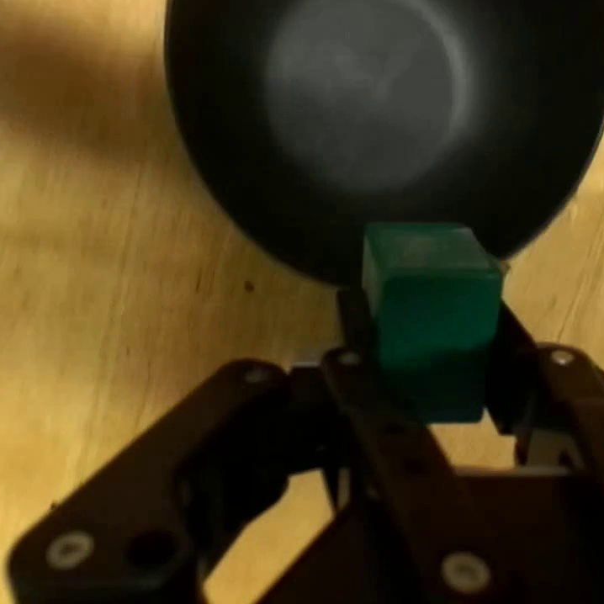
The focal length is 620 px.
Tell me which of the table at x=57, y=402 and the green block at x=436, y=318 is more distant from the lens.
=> the table
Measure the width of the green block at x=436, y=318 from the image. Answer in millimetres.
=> 28 mm
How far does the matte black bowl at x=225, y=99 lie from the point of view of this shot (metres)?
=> 0.268 m
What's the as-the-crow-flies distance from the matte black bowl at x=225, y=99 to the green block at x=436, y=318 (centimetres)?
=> 17.3 cm
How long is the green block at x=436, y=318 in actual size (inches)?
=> 2.0 in
